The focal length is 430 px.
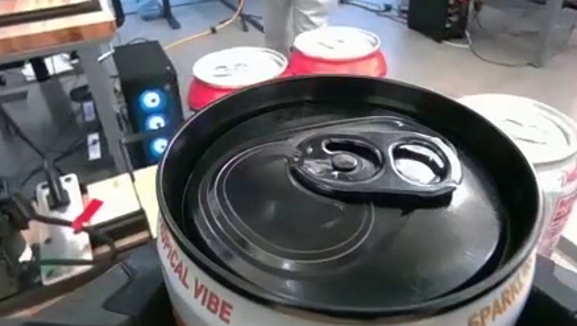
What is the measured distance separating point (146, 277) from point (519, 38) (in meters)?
3.714

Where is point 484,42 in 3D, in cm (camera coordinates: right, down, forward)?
(147.0, -90.1, 317.6)

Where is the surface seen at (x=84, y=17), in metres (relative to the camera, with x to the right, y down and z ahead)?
(-0.617, -0.439, 1.290)

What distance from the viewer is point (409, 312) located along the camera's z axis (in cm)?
4.4

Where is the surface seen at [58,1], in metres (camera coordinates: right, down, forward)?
(-0.759, -0.531, 1.404)

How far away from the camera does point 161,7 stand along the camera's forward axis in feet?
12.732

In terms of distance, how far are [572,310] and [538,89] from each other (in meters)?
2.955

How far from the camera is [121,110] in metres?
1.819

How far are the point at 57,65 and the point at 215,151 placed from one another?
3071 millimetres

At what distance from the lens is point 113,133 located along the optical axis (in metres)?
1.515

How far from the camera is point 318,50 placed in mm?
262

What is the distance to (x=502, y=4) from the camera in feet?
10.994

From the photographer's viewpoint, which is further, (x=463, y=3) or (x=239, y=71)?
(x=463, y=3)

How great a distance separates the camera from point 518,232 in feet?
0.190

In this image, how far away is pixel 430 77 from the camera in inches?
109.72

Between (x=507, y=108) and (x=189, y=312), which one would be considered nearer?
(x=189, y=312)

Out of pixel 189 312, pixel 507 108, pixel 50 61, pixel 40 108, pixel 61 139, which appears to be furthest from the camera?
pixel 50 61

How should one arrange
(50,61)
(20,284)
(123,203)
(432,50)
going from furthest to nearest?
(432,50), (50,61), (123,203), (20,284)

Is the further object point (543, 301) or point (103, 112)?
point (103, 112)

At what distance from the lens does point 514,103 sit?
0.625 ft

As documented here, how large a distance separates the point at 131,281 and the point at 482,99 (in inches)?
6.94

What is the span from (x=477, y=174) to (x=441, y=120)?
12 mm

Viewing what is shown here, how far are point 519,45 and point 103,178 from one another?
116.95 inches
